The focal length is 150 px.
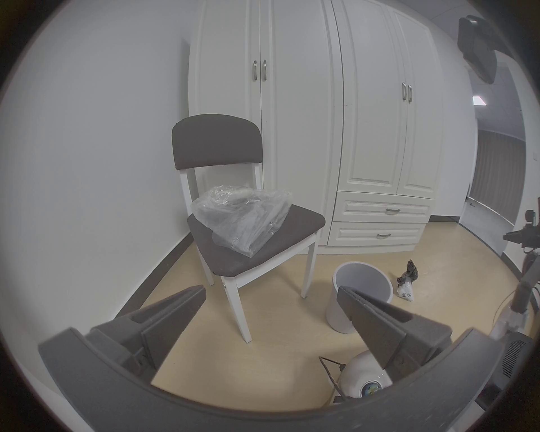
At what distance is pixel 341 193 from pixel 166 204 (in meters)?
1.044

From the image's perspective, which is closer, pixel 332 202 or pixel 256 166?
pixel 256 166

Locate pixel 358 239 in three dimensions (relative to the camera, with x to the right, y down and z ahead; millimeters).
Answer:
(576, 149, 856)

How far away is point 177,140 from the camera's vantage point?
1.370 feet

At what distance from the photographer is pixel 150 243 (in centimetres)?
67.1

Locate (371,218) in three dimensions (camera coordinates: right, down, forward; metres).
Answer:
(0.615, 0.012, 0.780)

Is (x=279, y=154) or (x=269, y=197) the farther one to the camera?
(x=279, y=154)

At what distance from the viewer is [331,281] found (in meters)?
0.737

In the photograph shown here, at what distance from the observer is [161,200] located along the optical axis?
0.756 meters

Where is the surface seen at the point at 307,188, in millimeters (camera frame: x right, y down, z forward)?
(198, -151, 751)

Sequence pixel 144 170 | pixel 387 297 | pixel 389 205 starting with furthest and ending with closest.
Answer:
pixel 389 205 → pixel 144 170 → pixel 387 297

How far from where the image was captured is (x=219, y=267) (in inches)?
10.37

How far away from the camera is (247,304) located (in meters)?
0.623

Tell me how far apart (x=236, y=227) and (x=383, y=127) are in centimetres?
85.8

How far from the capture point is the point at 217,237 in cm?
28.7

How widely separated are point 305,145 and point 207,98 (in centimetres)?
55.8

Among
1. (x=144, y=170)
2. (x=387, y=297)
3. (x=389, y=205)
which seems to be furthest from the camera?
(x=389, y=205)

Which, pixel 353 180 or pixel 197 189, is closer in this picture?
pixel 353 180

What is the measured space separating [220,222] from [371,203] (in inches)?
32.29

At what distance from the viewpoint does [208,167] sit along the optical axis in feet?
2.455

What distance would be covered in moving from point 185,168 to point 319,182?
2.049ft

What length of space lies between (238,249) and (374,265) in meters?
0.955

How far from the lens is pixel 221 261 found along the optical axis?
276mm
